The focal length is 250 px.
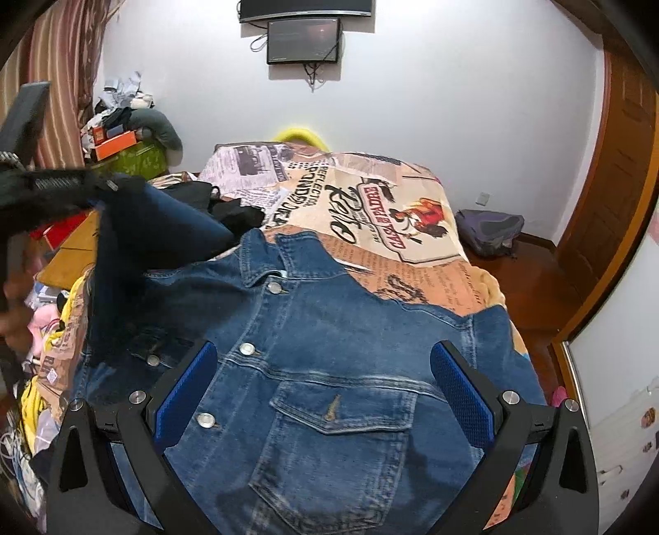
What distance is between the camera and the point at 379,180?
0.686 meters

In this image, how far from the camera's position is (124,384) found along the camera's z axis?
0.214m

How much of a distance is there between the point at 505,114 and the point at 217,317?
176.0 centimetres

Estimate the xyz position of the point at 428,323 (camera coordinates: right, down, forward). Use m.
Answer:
(0.128, 0.061, 0.281)

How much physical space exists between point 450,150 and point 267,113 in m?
1.129

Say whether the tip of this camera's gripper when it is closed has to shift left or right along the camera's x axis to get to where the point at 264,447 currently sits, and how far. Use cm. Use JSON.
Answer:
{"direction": "left", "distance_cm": 5.1}

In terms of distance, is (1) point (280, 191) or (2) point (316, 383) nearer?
(2) point (316, 383)

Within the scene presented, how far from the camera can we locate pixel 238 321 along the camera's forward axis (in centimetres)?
31.1

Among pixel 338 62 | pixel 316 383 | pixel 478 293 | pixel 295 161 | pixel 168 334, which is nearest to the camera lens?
pixel 316 383

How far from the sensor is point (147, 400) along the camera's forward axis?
0.203 ft

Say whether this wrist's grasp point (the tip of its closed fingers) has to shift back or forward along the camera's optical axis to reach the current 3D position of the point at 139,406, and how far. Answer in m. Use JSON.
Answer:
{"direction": "back", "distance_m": 0.071}

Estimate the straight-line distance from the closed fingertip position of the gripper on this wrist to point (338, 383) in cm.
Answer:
11.9

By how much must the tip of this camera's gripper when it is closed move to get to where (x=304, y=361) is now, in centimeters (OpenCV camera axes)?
(-1.9, 5.9, 13.2)

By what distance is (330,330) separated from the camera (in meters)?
0.299

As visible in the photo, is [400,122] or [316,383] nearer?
[316,383]

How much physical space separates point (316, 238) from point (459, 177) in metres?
1.444

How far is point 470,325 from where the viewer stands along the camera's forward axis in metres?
0.258

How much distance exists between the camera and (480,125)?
3.646ft

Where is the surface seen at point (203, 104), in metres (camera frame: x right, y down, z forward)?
(-0.759, -1.085, 1.244)

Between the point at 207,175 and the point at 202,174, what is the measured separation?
1.01 inches

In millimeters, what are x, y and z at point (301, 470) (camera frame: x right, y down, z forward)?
(-16, 163, 162)

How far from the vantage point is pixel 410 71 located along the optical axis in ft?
3.282

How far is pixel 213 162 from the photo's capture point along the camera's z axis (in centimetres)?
66.9

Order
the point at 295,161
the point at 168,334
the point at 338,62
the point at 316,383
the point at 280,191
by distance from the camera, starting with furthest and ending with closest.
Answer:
the point at 338,62, the point at 295,161, the point at 280,191, the point at 168,334, the point at 316,383

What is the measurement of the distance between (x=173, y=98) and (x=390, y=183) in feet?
5.251

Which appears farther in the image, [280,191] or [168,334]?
[280,191]

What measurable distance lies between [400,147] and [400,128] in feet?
0.404
